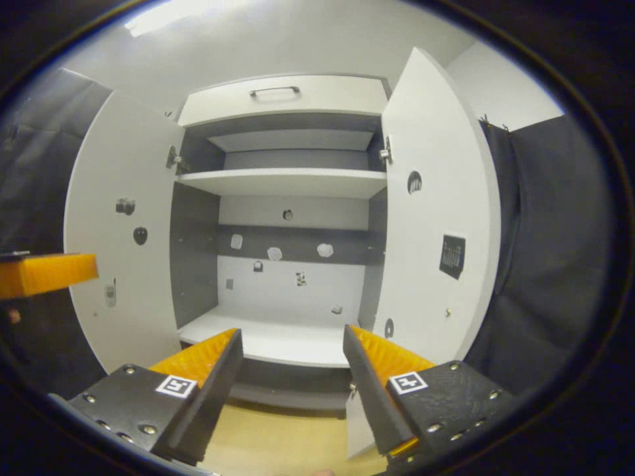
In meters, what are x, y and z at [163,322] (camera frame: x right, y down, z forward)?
(-0.349, 0.223, 0.359)

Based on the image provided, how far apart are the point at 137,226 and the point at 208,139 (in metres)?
0.343

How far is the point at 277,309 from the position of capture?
26.44 inches

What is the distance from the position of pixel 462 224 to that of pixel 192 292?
2.053 feet

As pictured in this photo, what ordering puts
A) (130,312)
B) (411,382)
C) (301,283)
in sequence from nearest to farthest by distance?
1. (411,382)
2. (130,312)
3. (301,283)

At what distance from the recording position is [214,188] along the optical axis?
1.665 ft

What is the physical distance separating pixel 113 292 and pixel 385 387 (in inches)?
16.03

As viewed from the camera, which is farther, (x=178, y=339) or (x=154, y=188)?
(x=178, y=339)

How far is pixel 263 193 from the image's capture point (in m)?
0.590

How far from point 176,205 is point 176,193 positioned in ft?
0.114

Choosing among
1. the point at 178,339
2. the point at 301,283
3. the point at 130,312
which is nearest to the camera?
the point at 130,312

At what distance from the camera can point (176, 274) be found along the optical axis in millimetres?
435

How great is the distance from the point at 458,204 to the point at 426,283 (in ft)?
0.358

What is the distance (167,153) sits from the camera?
1.109ft

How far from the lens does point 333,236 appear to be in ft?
2.107

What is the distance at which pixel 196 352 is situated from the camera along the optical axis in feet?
0.293

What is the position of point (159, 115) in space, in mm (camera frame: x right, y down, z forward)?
(-311, -295, 271)

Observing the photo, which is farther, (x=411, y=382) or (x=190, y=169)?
(x=190, y=169)

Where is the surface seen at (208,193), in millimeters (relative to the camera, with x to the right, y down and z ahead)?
(-320, -155, 560)

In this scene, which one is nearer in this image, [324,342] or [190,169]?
[190,169]

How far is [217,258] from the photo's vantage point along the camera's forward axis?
0.666m

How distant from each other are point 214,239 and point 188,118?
1.430ft

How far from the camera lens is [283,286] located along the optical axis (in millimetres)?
666
